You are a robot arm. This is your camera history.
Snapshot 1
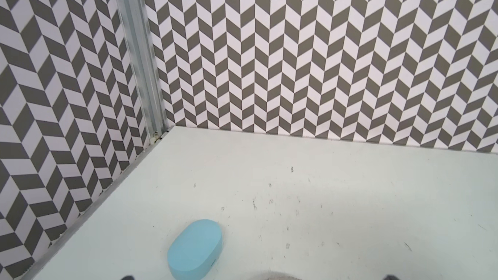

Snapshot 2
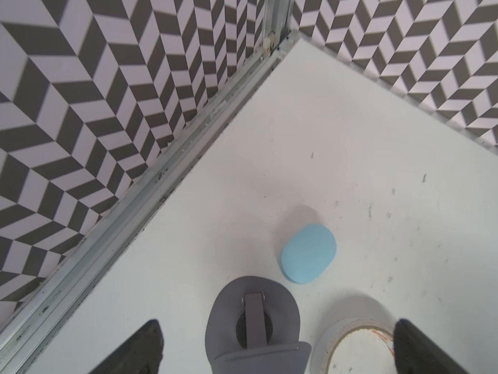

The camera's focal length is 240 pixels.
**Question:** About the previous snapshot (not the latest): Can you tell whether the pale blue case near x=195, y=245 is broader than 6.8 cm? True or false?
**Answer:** False.

